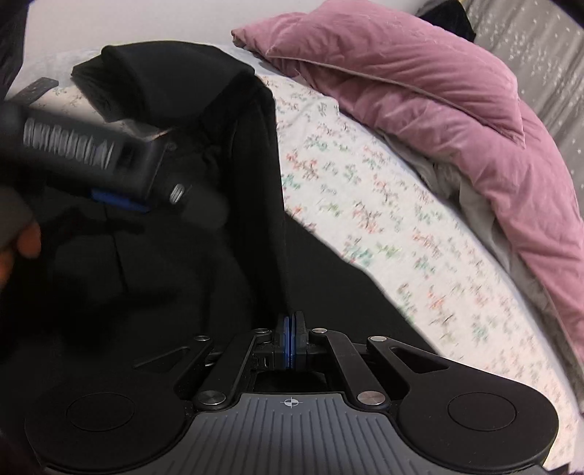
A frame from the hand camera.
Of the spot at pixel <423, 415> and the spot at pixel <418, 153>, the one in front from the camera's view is the spot at pixel <423, 415>.
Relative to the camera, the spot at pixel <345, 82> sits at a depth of five hundred fifty millimetres.
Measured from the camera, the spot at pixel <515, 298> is three hundred forty-nine millimetres away.
